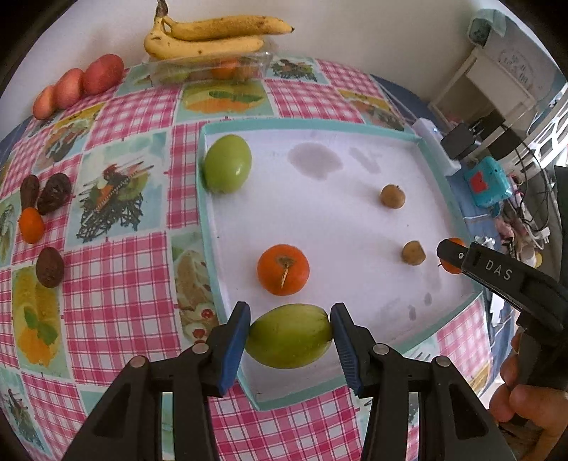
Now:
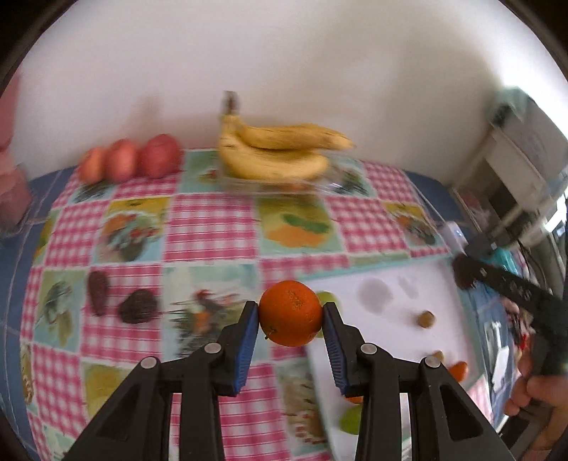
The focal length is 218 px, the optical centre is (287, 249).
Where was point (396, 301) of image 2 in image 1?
[347, 169]
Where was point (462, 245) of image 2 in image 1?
[439, 140]
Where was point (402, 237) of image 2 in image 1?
[358, 114]
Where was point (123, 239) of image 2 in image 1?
[57, 146]
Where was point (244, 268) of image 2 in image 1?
[154, 137]
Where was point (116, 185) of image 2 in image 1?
[64, 110]
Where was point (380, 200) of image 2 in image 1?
[334, 87]
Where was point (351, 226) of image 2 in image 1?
[290, 98]
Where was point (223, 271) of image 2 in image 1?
[134, 144]
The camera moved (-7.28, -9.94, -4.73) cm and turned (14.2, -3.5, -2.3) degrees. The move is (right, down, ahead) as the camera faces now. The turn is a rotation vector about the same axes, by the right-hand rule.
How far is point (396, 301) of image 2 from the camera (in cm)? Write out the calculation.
Same point in image 1: (347, 169)
Lens distortion: too large to triangulate
Depth by eye ≈ 27.4 cm
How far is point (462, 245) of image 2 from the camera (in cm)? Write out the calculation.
Same point in image 1: (439, 140)
Lens distortion: too large to triangulate
Depth by eye ≈ 34.6 cm
